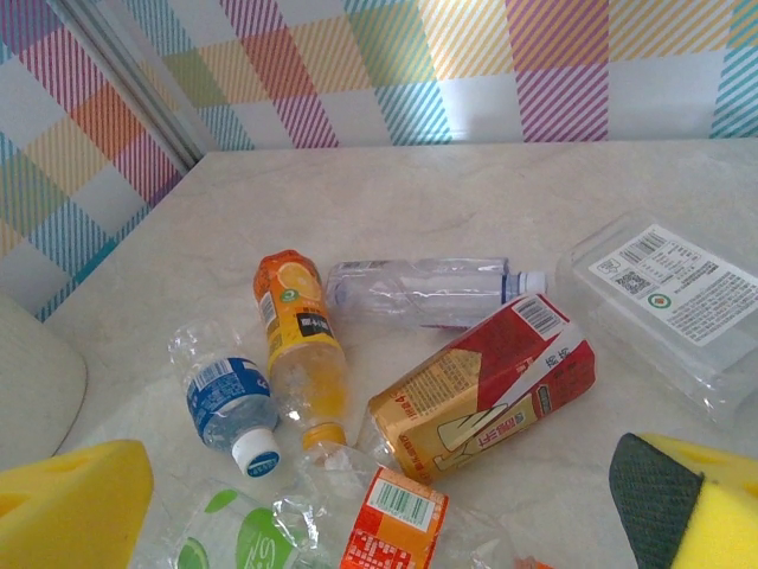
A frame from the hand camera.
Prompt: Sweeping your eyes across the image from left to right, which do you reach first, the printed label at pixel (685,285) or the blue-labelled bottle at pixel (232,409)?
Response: The blue-labelled bottle

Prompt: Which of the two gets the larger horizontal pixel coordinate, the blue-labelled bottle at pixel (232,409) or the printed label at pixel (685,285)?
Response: The printed label

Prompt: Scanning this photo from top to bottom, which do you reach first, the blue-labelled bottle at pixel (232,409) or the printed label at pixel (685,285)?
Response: The printed label

